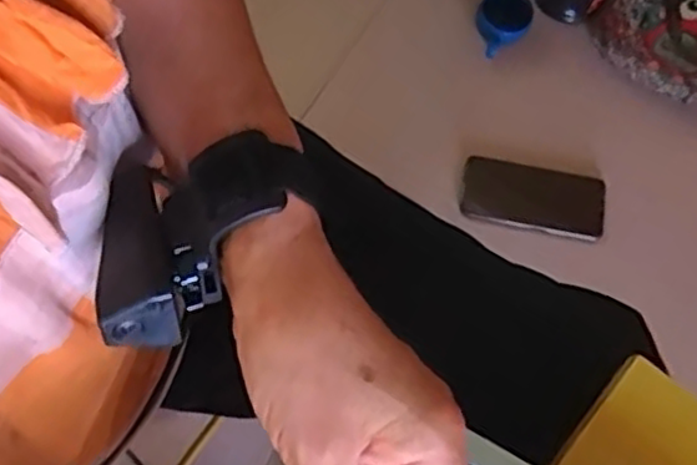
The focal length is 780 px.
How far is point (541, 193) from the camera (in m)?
0.894
